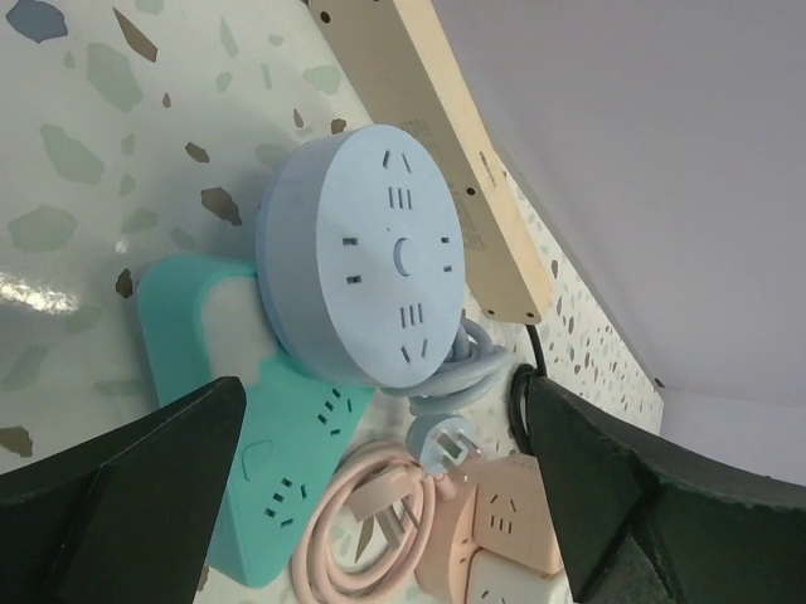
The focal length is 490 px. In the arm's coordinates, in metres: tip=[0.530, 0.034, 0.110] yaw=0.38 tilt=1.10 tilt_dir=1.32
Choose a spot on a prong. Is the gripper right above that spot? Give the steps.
Prong: pixel (448, 446)
Spot straight below the gripper: (276, 367)
Offset right in the image ≈ 0.110 m
Offset up in the image ≈ -0.057 m
Image right, in the arm's axes = (cos(yaw), sin(yaw)) = (cos(0.38), sin(0.38)) = (0.929, 0.371)
Image up, in the arm's axes = (-sin(yaw), cos(yaw)) = (-0.371, 0.929)
Move = offset right · image right + offset up · image up = 0.110 · (0.929, 0.371) + (-0.057) · (-0.371, 0.929) = (0.123, -0.012) m
Target = tip + move = (0.530, 0.034) + (0.123, -0.012) = (0.653, 0.022) m
Length of the move = √(0.123² + (-0.012)²) = 0.124 m
Lined up (within 0.02 m)? 0.124 ≥ 0.02, so no
